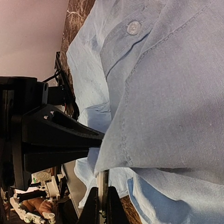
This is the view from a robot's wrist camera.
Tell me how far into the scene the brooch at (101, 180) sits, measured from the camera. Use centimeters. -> Around 8 cm.
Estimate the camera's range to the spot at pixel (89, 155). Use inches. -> I'd say 5 in.
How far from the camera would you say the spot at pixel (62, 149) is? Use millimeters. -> The camera is 121 mm from the spot at pixel (62, 149).
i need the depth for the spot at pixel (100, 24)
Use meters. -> The spot at pixel (100, 24) sits about 0.25 m away.
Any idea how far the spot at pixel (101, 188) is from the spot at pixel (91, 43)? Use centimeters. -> roughly 28 cm
